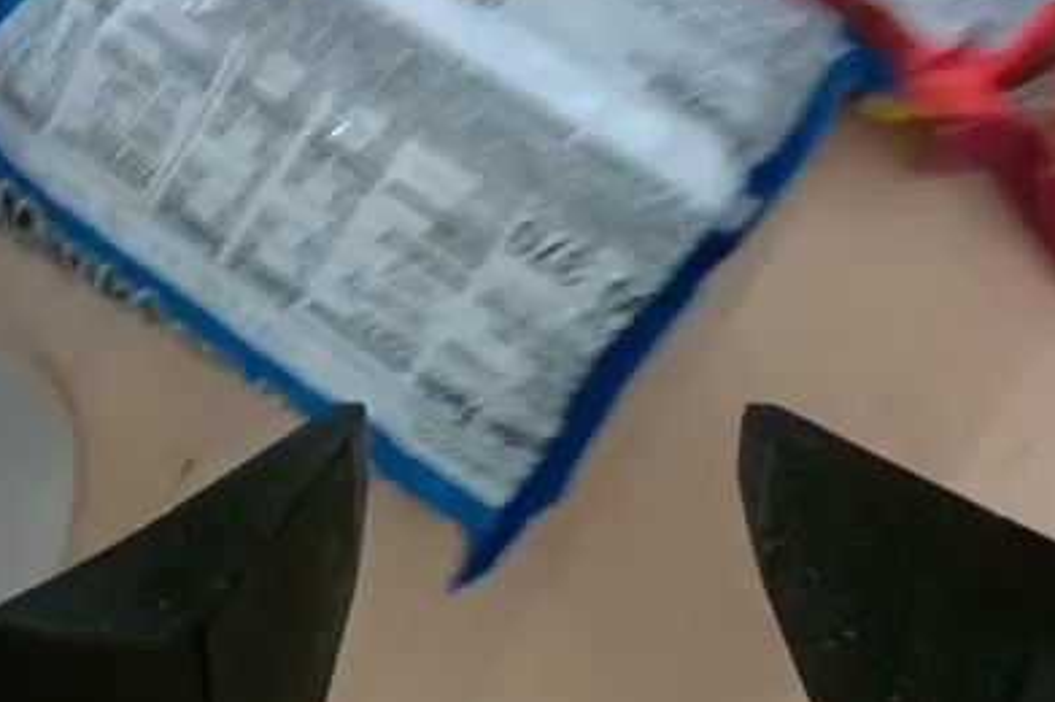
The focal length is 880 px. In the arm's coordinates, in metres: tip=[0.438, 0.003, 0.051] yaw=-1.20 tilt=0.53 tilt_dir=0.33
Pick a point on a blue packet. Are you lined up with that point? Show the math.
Blue packet: at (381, 141)
Going straight down, the gripper lands at: (534, 439)
Gap right in the picture ≈ -0.023 m
Gap up in the picture ≈ 0.045 m
Picture right, in the arm's axes = (cos(yaw), sin(yaw)) = (cos(-1.20), sin(-1.20)) = (0.362, -0.932)
Picture up, in the arm's axes = (-sin(yaw), cos(yaw)) = (0.932, 0.362)
Move = gap right · picture right + gap up · picture up = -0.023 · (0.362, -0.932) + 0.045 · (0.932, 0.362) = (0.034, 0.038) m
Target = tip + move = (0.438, 0.003) + (0.034, 0.038) = (0.472, 0.041) m
Distance to move = √(0.034² + 0.038²) = 0.051 m
Lined up (within 0.02 m)? 0.051 ≥ 0.02, so no
